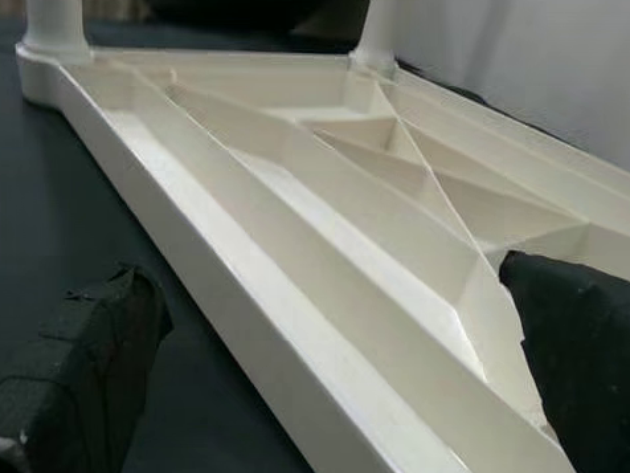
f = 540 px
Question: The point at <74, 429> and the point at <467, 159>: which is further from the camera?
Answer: the point at <467, 159>

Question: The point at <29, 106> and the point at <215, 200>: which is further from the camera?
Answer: the point at <29, 106>

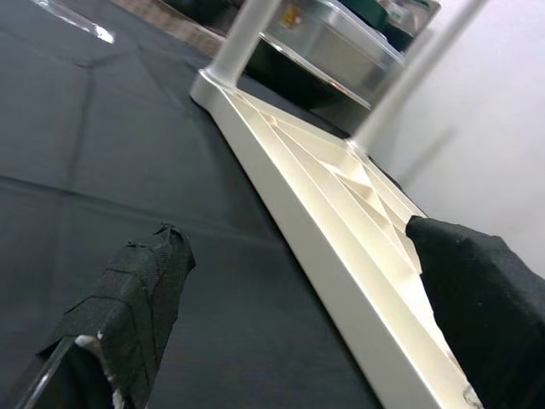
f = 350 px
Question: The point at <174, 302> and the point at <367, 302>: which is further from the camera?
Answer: the point at <367, 302>

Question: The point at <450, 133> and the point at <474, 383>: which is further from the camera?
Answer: the point at <450, 133>

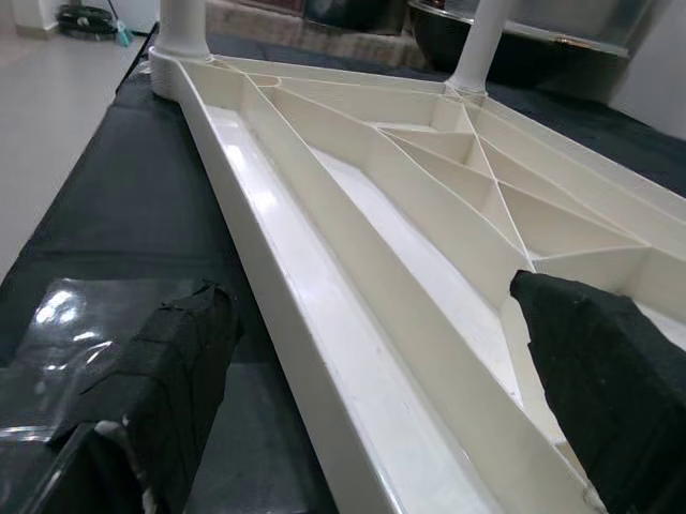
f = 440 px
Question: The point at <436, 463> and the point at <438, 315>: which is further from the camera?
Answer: the point at <438, 315>

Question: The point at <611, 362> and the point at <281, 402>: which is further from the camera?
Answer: the point at <281, 402>

